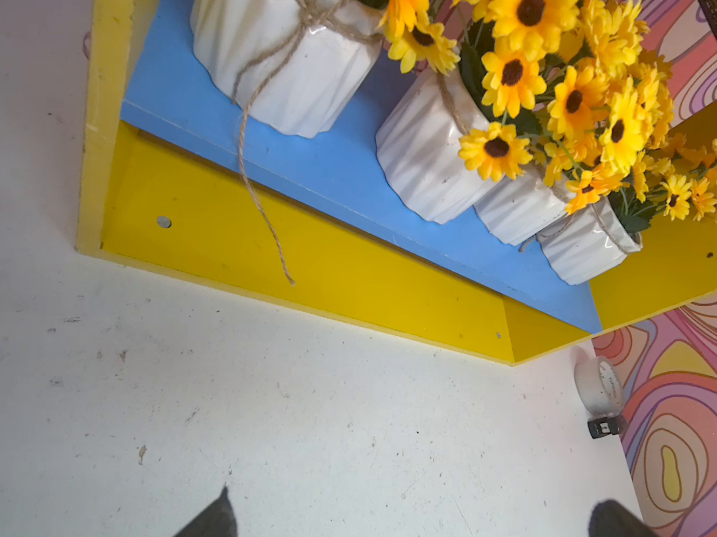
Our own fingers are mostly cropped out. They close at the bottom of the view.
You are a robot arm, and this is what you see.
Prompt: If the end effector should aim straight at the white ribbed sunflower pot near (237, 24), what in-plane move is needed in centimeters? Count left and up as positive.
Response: [8, 13]

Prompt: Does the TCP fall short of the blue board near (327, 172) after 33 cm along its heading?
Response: no

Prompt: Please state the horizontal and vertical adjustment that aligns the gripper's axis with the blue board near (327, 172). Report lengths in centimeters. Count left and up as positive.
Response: [5, 6]

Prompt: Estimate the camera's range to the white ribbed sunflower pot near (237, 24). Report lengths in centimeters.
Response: 17

